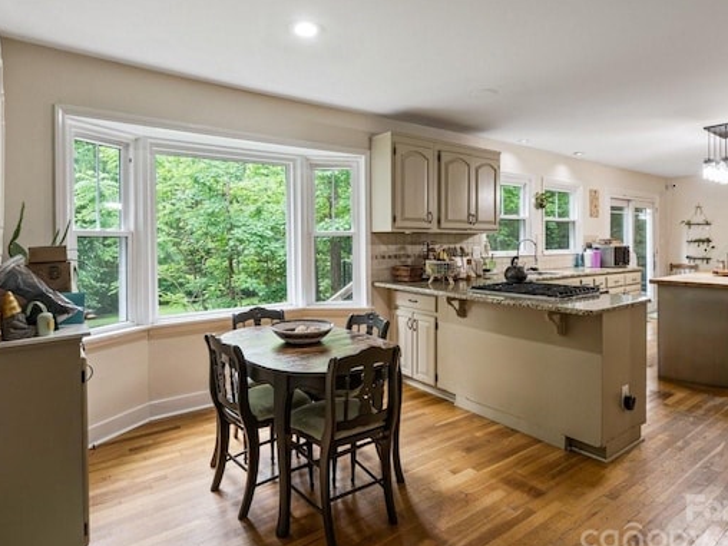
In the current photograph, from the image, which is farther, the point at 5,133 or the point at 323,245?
the point at 323,245

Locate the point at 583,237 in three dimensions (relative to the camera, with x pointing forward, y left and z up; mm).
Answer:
(6426, -3044, 495)

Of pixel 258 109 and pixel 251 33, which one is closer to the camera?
pixel 251 33

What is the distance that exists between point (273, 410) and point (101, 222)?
6.21 ft

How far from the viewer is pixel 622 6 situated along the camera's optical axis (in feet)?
7.40

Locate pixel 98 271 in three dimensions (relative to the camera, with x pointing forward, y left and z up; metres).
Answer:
(3.22, 1.79, 0.01)

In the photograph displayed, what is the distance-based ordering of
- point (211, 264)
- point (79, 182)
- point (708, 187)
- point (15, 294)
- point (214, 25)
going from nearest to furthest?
point (15, 294), point (214, 25), point (79, 182), point (211, 264), point (708, 187)

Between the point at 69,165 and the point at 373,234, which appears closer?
the point at 69,165

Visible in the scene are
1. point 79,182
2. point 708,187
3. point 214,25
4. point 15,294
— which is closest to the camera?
point 15,294

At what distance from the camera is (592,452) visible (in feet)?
9.03

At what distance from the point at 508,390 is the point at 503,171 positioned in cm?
304

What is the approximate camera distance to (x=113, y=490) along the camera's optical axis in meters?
2.47

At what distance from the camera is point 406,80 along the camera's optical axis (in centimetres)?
338

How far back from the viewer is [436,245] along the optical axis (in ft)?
15.9

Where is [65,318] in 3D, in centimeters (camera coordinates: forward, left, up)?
(192, 120, -18)

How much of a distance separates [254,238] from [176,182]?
75 cm

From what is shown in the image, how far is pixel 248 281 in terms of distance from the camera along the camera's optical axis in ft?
13.1

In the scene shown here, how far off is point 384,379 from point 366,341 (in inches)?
18.4

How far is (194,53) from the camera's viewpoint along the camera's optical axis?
289cm

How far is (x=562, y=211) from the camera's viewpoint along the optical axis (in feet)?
20.7

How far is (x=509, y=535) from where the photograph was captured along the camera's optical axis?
2035 mm

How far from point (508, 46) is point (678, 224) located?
714 cm

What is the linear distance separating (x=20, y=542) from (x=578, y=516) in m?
2.26
